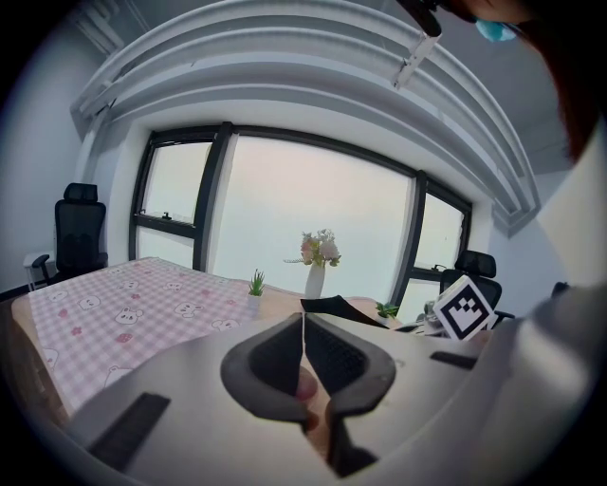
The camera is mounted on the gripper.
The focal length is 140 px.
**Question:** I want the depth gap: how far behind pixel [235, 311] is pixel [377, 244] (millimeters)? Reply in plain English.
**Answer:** Approximately 665mm.

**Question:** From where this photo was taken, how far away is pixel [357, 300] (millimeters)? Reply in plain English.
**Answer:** Close to 731mm.

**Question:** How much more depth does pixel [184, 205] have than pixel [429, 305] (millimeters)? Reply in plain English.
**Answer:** Around 836mm deeper.

